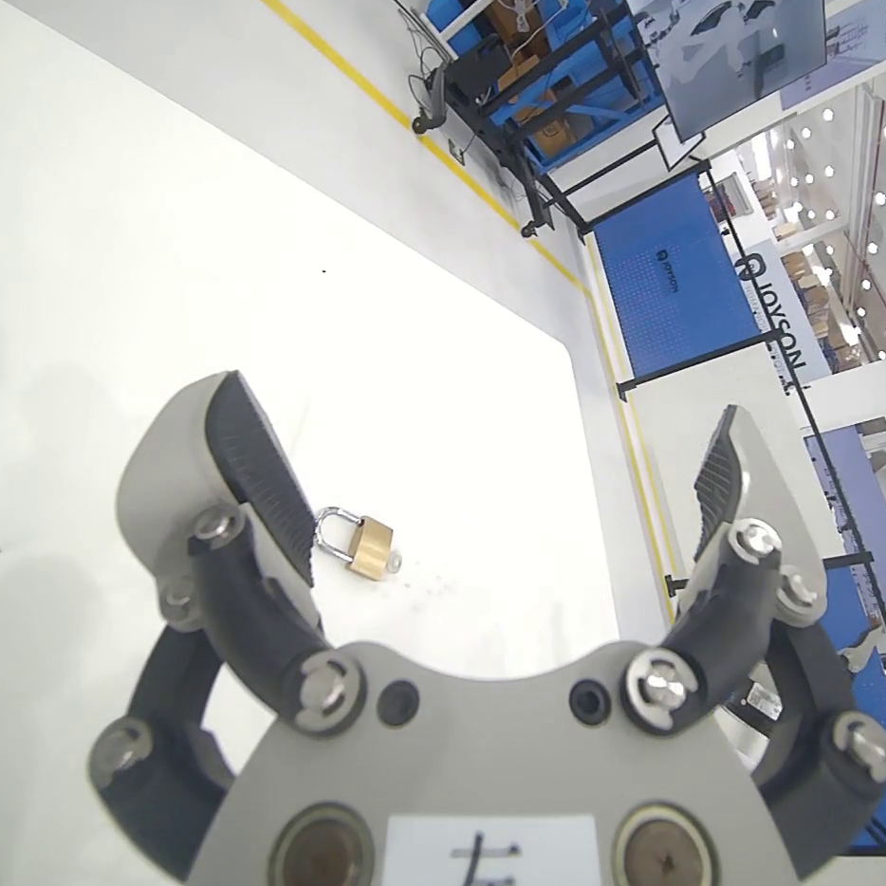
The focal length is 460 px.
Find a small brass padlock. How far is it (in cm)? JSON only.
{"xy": [374, 557], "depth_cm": 37.7}
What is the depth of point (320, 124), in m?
1.57
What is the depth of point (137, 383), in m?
0.28
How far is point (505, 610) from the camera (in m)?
0.52
